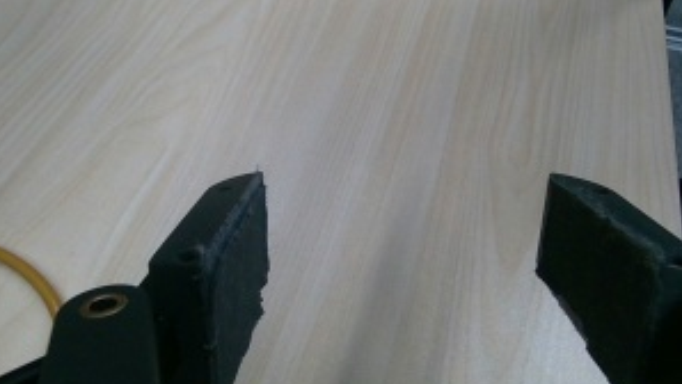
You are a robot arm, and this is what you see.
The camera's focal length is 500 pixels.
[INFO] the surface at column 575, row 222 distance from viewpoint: 3.5 inches
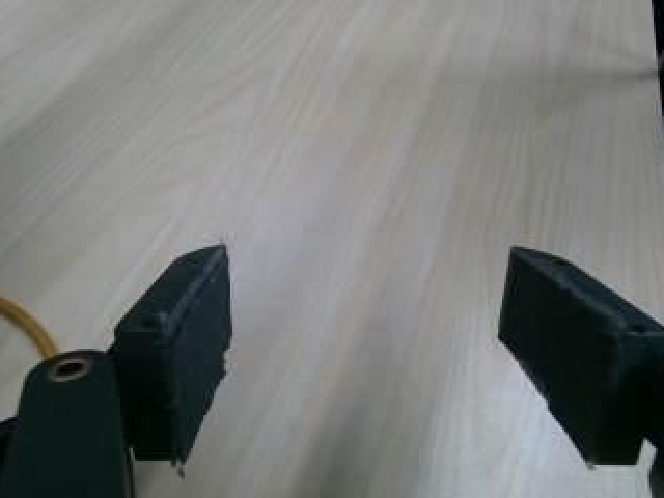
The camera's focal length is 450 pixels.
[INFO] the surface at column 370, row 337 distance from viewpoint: 7.3 inches
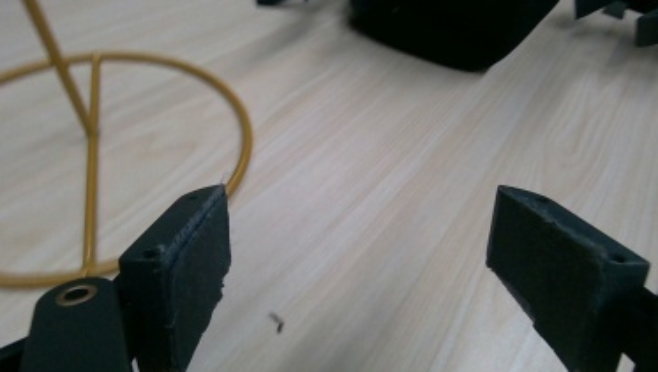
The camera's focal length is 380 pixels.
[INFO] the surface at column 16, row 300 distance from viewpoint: 5.6 inches
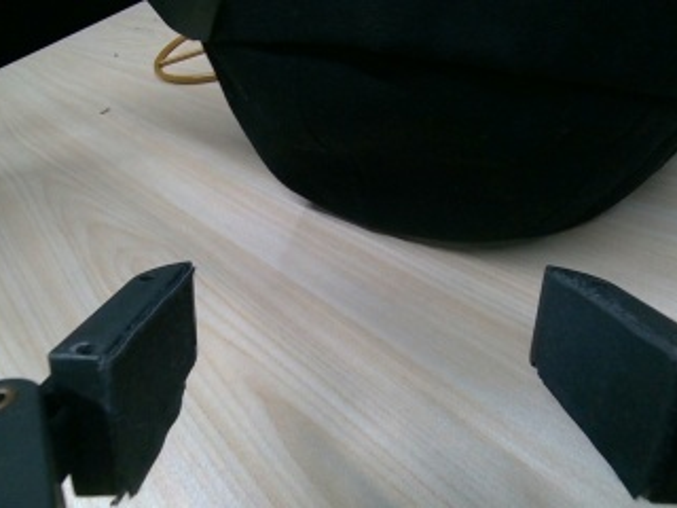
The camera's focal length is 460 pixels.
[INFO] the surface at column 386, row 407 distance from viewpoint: 5.4 inches
